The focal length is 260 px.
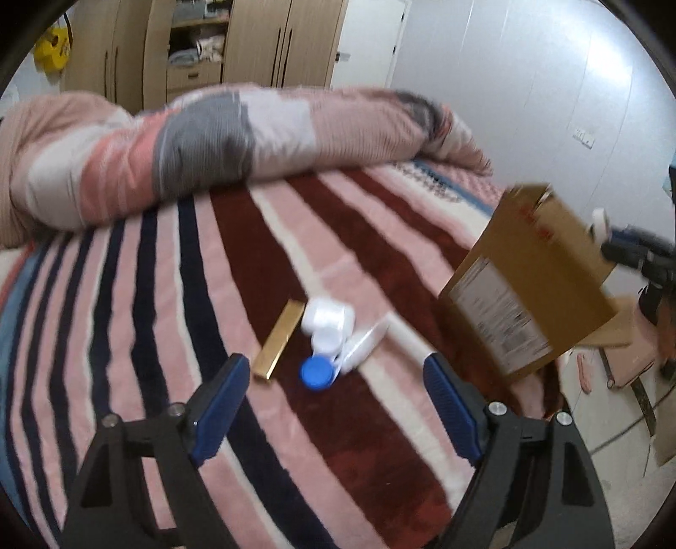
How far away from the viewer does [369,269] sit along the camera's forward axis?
331mm

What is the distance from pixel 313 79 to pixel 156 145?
1874 mm

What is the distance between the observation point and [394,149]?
0.624m

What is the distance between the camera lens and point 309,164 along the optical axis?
499mm

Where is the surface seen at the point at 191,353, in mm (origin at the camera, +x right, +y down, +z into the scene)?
(-141, 65, 216)

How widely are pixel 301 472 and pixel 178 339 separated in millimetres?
171

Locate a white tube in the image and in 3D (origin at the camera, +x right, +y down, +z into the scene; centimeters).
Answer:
[363, 346], at (2.5, 5.8, 24.6)

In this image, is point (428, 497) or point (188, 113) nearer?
point (428, 497)

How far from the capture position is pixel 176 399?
0.603 ft

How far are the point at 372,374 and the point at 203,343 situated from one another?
0.168 m

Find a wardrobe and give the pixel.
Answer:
(253,38)

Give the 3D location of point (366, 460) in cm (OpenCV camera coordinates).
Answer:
(2.5, 14.8, 18.2)

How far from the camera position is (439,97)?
6.082 ft

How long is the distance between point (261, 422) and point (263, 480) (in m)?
0.052

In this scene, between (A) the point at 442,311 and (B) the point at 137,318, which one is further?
(A) the point at 442,311

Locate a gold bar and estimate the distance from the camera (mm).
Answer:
(278, 338), 233 mm

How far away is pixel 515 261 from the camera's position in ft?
0.670

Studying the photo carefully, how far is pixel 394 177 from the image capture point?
59.1 cm

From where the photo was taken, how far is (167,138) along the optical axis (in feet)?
1.074

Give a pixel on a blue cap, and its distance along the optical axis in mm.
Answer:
(316,372), 218 mm

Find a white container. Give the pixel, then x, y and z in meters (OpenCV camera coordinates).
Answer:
[327,320], at (-0.010, 0.034, 0.255)

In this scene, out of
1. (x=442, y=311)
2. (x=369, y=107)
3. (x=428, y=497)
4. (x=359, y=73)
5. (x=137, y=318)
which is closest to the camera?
(x=428, y=497)
